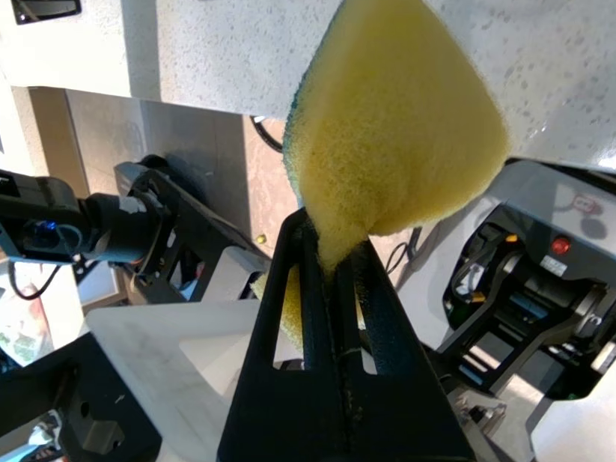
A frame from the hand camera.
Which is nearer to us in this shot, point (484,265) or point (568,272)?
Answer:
point (568,272)
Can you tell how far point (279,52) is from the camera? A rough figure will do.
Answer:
about 39 cm
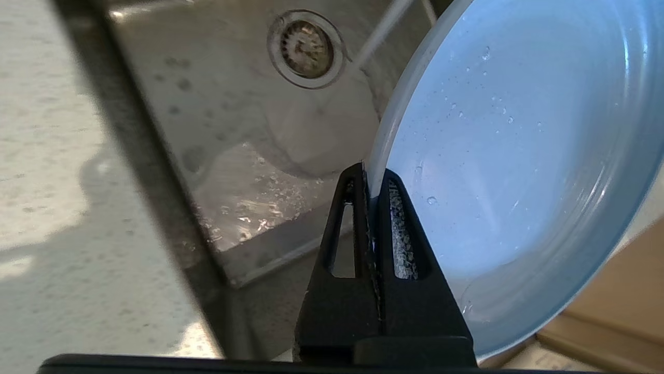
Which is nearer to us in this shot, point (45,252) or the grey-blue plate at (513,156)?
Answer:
the grey-blue plate at (513,156)
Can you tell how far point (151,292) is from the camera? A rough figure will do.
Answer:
about 22 cm
